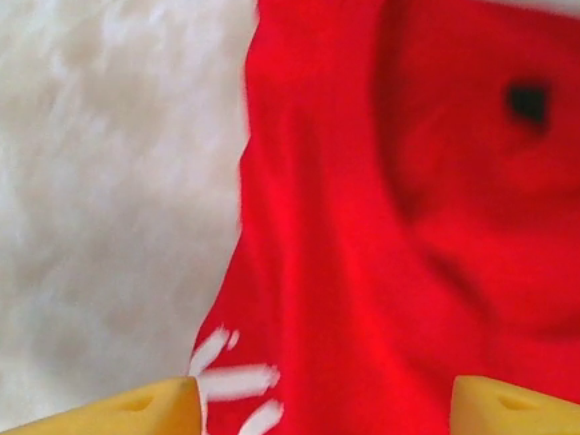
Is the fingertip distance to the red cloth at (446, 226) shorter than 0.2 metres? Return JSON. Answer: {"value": true}
